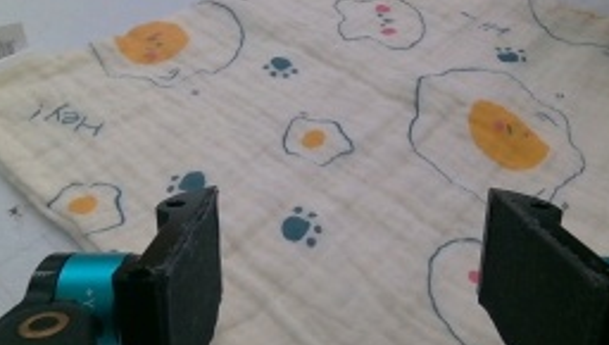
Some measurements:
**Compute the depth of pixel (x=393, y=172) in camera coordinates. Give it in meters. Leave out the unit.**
0.204

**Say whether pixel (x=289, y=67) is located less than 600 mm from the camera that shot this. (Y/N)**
Y

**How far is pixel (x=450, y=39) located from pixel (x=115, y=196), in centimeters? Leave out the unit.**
19.0

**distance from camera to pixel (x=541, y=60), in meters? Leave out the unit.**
0.267

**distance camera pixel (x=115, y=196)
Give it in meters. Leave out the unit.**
0.190

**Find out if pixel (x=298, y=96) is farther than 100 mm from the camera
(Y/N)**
Y

